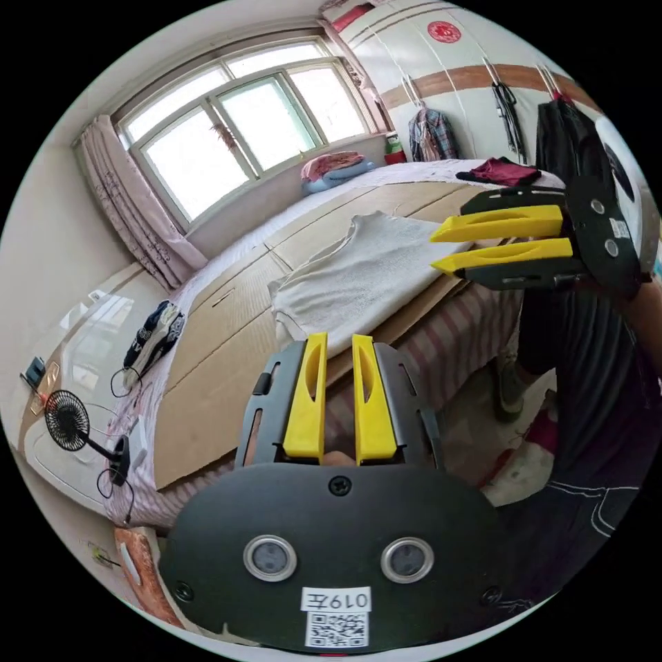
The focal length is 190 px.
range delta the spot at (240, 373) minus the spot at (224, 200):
-65.7 inches
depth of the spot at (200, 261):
79.9 inches
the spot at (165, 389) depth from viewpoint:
20.1 inches
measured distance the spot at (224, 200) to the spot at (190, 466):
115.2 inches
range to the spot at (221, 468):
10.6 inches
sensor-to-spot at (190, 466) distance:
10.4 inches
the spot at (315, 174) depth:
68.5 inches
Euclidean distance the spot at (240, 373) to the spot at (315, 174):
89.0 inches
